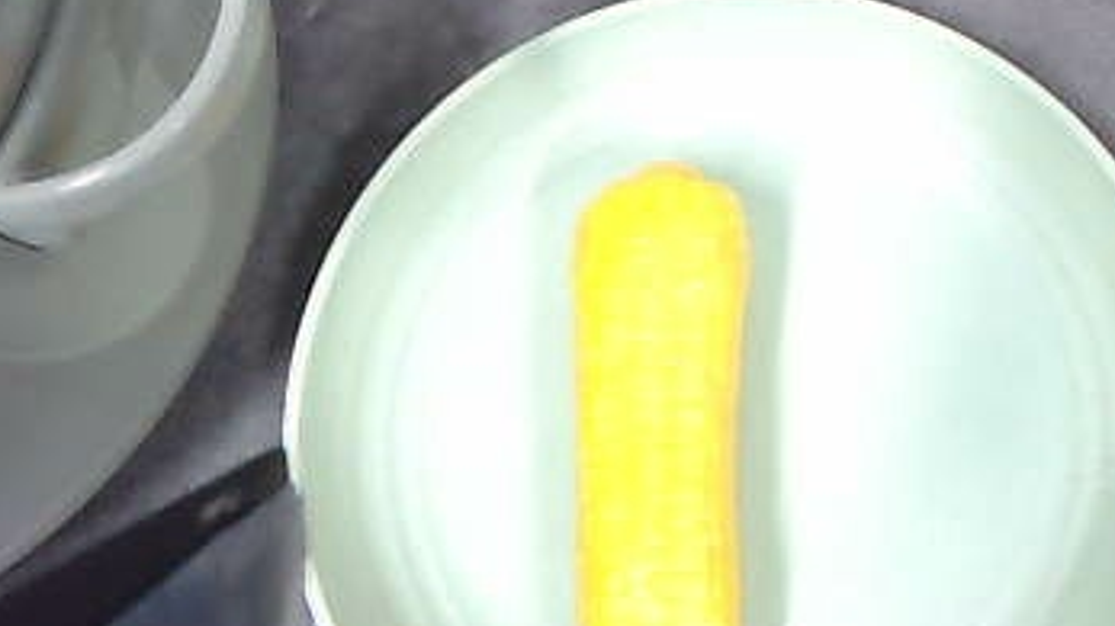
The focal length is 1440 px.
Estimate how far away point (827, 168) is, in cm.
35.5
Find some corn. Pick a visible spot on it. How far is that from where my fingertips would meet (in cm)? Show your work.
Where the fingertips would meet: pixel (728, 486), depth ≈ 13.4 cm
Corn: pixel (663, 483), depth ≈ 29.9 cm
Forward = object depth − fingertip depth = 29.9 − 13.4 = 16.5 cm
Right of the fingertips ≈ -1.4 cm
Down from the fingertips ≈ 3.1 cm
Total distance = √(forward² + right² + down²) = √(16.5² + (-1.4)² + 3.1²) = 16.8 cm
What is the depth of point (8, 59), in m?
0.240
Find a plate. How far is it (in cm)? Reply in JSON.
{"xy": [1026, 345], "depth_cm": 33.9}
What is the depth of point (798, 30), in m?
0.351
